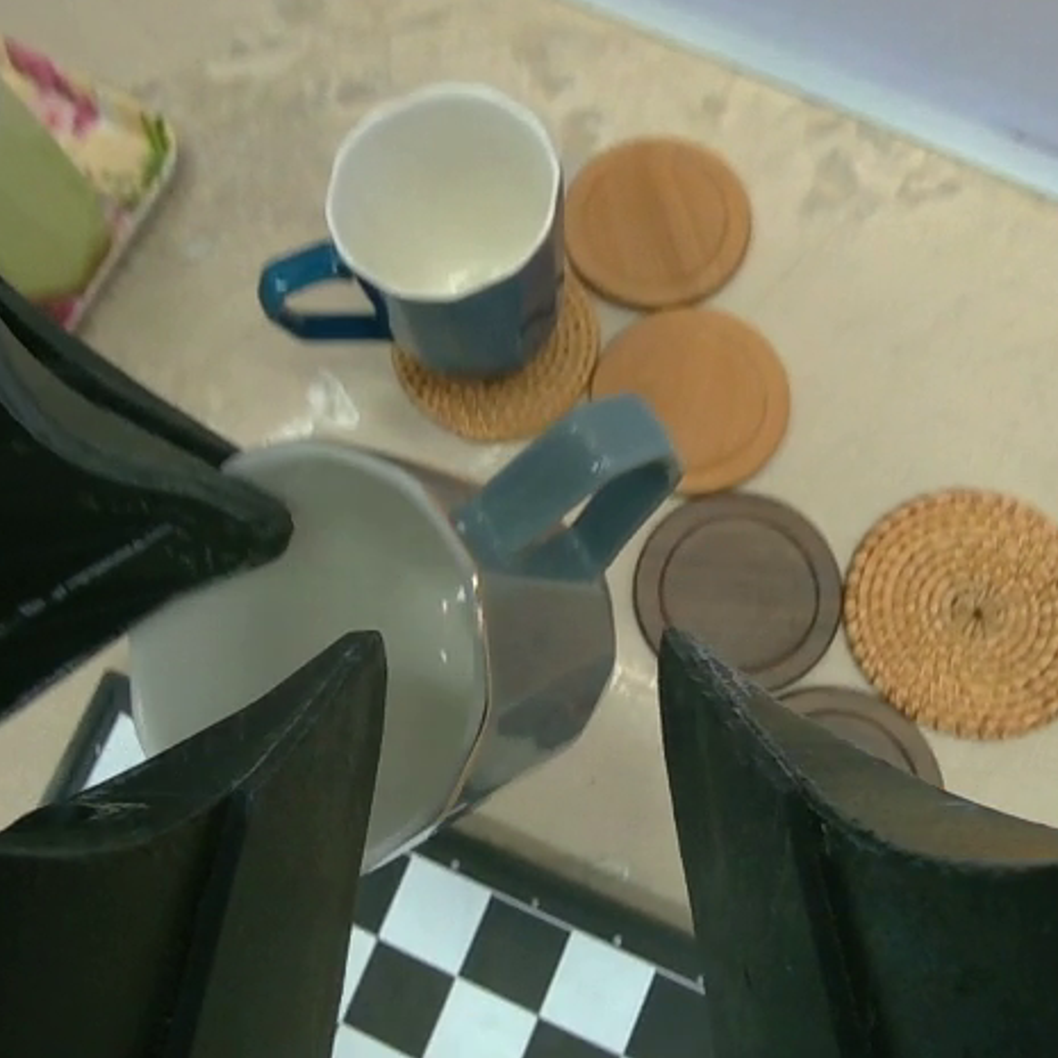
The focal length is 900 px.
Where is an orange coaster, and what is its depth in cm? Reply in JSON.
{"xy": [708, 372], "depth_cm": 41.2}
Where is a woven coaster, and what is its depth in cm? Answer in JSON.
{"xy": [972, 599], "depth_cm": 38.4}
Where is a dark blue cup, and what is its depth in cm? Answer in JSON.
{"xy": [447, 187], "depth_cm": 34.6}
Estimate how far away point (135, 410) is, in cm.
15.3
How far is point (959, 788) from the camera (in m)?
0.375
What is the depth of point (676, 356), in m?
0.414
